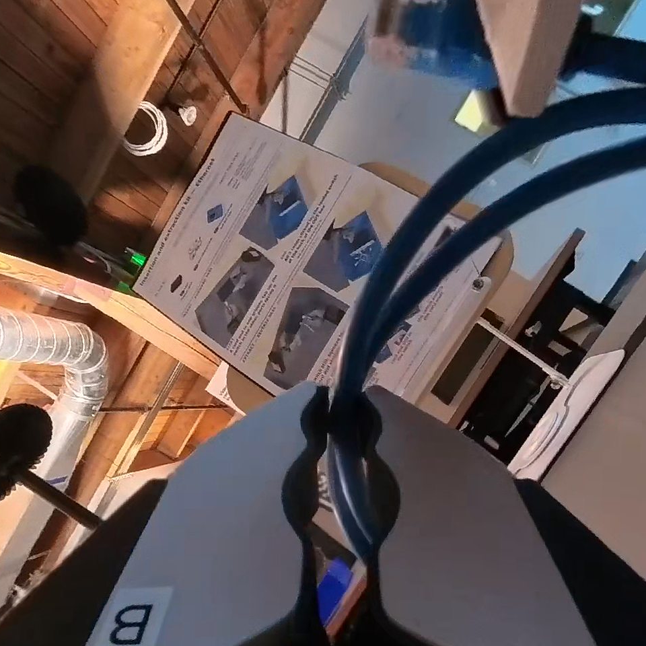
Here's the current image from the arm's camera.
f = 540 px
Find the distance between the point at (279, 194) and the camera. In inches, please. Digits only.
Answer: 29.1
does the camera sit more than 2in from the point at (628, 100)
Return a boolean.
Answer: true
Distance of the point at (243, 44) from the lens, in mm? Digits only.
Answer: 4638
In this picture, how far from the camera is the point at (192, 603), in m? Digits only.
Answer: 0.067
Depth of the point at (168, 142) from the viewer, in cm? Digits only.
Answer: 439.5
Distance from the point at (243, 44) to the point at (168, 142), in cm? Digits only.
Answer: 96.8
